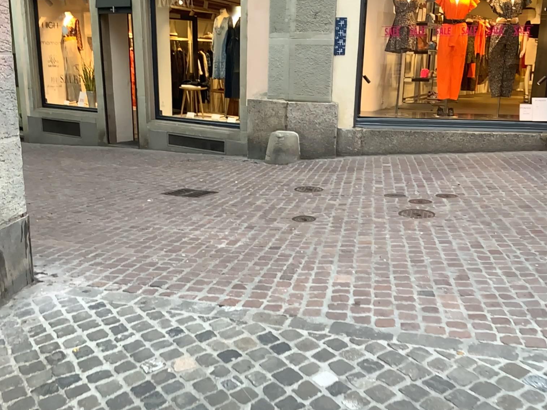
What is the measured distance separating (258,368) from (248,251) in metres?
1.55

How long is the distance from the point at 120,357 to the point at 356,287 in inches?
53.4

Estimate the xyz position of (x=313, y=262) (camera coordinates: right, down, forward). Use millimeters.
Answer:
(251, 368, 3701)

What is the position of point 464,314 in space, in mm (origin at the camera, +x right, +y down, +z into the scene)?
(945, 540, 2872)

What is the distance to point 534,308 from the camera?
2.91 m

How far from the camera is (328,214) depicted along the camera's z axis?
494cm

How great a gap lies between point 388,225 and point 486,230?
0.72 m

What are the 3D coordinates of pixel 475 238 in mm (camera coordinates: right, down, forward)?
(1432, 236, 4115)

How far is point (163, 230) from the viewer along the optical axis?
453cm

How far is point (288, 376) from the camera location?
2.39 meters

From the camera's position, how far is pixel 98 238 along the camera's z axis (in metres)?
4.34

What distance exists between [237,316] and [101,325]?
668 mm

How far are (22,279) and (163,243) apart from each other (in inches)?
44.0

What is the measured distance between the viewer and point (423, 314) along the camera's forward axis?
2891 millimetres

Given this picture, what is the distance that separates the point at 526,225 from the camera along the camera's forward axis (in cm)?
441

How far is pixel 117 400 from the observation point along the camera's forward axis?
2279 mm

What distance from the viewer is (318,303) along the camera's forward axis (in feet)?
10.1
